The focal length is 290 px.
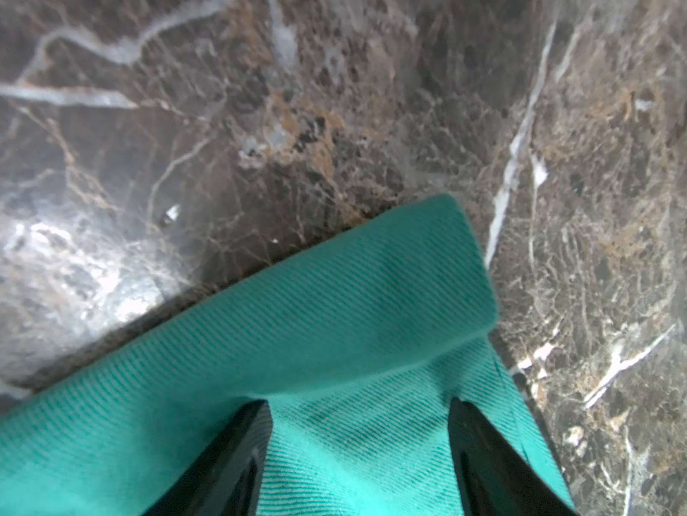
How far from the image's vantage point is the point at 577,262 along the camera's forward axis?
0.403ft

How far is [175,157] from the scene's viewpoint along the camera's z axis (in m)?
0.077

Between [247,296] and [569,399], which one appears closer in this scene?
[247,296]

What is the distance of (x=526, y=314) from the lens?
0.405 feet

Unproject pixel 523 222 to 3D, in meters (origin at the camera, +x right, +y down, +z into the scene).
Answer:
(0.071, -0.013, 0.110)

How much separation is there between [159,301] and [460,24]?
0.118 meters

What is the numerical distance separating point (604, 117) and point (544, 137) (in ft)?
0.097

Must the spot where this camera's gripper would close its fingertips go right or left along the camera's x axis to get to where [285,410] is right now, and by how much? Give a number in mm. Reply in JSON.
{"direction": "left", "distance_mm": 24}

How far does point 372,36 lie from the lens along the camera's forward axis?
8.0 centimetres

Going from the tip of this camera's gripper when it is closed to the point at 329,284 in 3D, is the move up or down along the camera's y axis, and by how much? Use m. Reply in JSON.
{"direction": "up", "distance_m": 0.041}

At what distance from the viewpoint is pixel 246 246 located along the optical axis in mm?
87

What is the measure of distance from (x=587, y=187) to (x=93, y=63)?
0.165 m

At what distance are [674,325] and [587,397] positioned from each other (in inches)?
2.60

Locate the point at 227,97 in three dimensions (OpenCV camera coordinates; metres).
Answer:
(-0.030, -0.039, 0.076)

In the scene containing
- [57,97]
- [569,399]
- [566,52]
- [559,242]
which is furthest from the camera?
[569,399]

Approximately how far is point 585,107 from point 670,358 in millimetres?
161

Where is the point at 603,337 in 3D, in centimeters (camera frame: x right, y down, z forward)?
(13.3, 3.8, 14.1)

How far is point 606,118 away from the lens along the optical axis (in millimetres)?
107

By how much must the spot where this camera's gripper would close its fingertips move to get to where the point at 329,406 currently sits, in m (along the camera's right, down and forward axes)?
(-0.009, -0.001, 0.004)

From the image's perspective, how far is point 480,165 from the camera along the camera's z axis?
9.9 centimetres

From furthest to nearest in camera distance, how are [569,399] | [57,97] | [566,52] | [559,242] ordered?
1. [569,399]
2. [559,242]
3. [566,52]
4. [57,97]

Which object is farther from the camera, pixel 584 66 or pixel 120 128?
pixel 584 66

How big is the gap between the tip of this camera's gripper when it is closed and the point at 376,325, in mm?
31

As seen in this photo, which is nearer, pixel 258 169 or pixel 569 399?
pixel 258 169

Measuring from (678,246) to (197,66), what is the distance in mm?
220

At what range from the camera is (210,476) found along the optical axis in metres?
0.068

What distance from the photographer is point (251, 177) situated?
0.082 m
